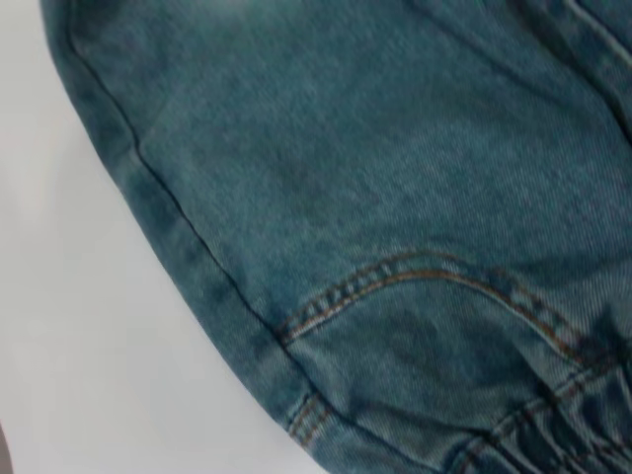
### depth of the spot at pixel [56, 20]
[m] Reply in plain English.
Around 0.322 meters.

### In three-dimensional space, how far apart are the spot at pixel [56, 20] and the spot at pixel [225, 408]? [m] Reply in plain English.
I'd say 0.222 meters.

### Answer this for the image: the spot at pixel [225, 408] closer to the camera than the spot at pixel [67, 59]? (Y/N)
Y

### Find the depth of the spot at pixel [41, 226]. [m] Reply in plain English.
Looks like 0.312 meters.

### How far is the spot at pixel [15, 441] from the spot at pixel [41, 226]? [m] Reply in plain English.
Close to 0.110 meters.

### Where along the depth axis is the spot at pixel [20, 158], counting from the camera? [m] Reply in plain English.
It's roughly 0.318 meters from the lens.

### how far away is the spot at pixel [15, 441] from the camera in this shot
[m] Reply in plain English.
Looks like 0.306 meters.

